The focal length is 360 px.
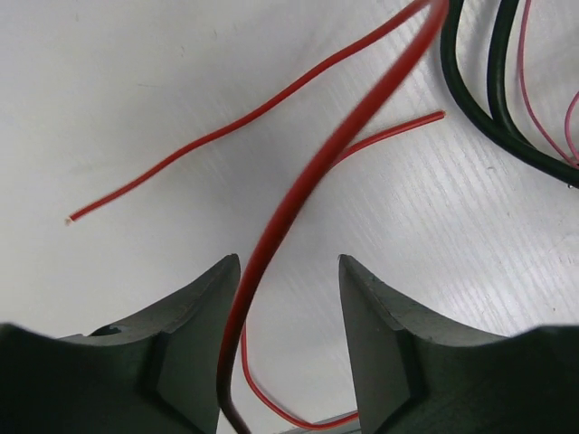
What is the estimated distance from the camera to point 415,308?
0.087 meters

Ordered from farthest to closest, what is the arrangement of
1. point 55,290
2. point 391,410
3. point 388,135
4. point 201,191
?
1. point 55,290
2. point 201,191
3. point 388,135
4. point 391,410

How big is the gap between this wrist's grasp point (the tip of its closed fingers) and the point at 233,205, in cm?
4.2

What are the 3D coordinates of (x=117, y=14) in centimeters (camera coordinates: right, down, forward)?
(-6.8, -8.9, 14.6)

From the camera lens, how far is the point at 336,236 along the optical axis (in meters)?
0.170

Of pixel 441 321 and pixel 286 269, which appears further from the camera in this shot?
pixel 286 269

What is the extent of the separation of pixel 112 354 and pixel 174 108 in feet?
0.439

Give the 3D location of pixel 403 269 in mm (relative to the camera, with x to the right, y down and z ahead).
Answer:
(60, 21, 171)

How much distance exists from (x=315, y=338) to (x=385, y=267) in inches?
2.32

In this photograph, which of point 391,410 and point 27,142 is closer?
point 391,410

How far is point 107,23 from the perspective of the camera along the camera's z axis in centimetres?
14.8

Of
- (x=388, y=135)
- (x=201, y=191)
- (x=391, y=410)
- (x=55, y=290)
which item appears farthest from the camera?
(x=55, y=290)

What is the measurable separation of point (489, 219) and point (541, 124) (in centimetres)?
4.3

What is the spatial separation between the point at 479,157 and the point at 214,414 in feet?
0.457

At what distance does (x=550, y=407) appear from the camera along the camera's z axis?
32 millimetres

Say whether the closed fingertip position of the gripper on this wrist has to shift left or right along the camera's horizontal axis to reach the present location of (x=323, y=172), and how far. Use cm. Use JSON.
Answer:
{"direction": "right", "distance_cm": 2.1}

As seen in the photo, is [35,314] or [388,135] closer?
[388,135]

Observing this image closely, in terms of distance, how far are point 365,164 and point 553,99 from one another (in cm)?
7.5

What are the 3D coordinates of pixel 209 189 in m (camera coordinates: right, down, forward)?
(-0.034, -0.018, 0.171)

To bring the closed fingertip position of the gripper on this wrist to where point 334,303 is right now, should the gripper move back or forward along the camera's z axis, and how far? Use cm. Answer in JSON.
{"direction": "forward", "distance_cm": 3.6}

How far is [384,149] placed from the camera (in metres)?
0.150

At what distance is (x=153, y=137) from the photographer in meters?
0.166

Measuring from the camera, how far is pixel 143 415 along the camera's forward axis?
0.062 m

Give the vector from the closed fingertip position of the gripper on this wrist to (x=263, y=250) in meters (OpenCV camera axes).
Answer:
(-0.007, -0.005, 0.030)

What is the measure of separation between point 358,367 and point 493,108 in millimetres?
103

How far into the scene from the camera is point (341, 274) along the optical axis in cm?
14.1

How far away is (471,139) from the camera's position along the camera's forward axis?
14.2cm
